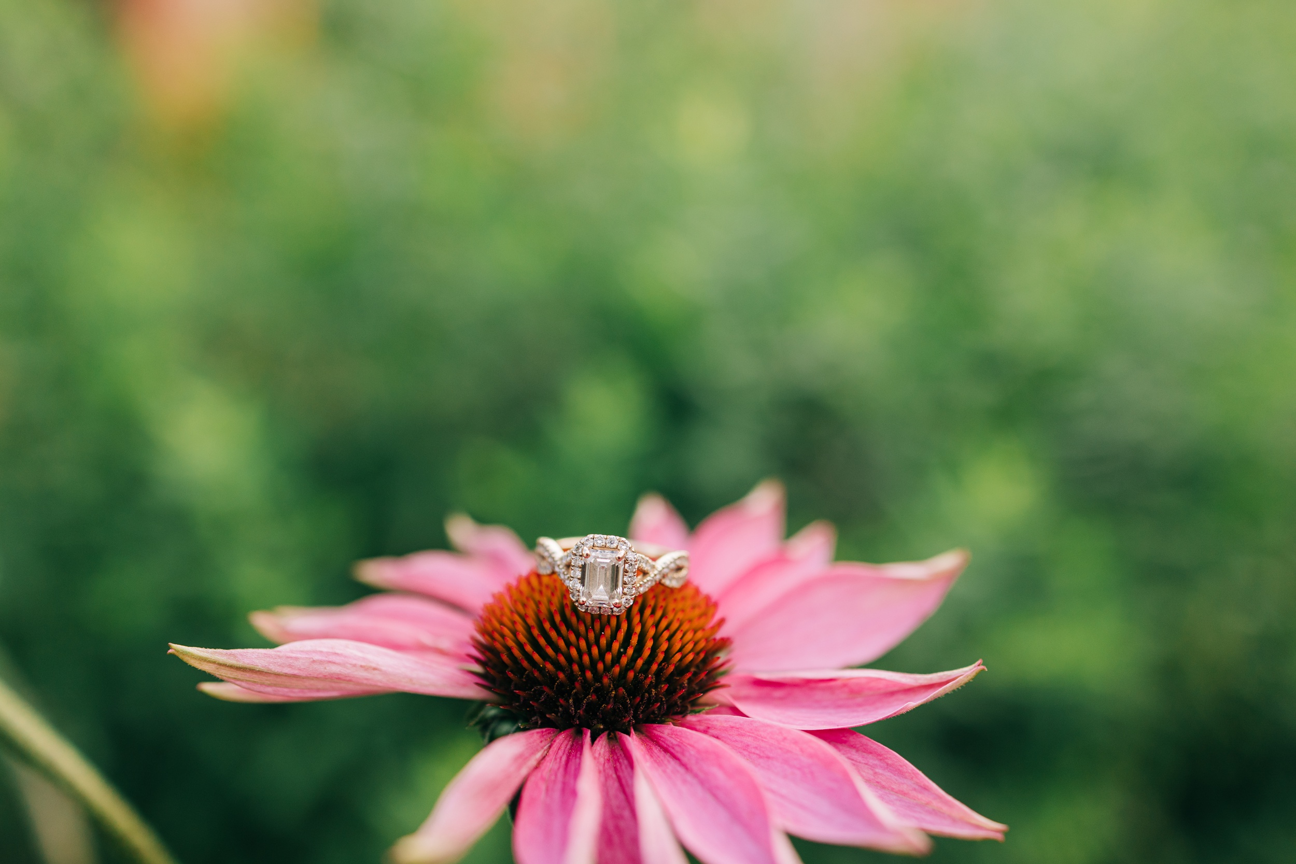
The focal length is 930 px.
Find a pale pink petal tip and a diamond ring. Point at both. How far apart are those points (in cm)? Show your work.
Pale pink petal tip: at (335, 670), depth ≈ 11.0 cm
Diamond ring: at (609, 569), depth ≈ 13.1 cm
Gap across the image ≈ 3.3 cm
Depth gap = 13.1 - 11.0 = 2.1 cm
Total distance = sqrt(gap across the image^2 + depth gap^2) = sqrt(3.3^2 + 2.1^2) = 3.9 cm
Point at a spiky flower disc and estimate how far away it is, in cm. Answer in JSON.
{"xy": [597, 655], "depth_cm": 12.2}
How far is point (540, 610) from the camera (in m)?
0.129
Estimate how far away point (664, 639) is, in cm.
12.7
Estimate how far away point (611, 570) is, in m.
0.131
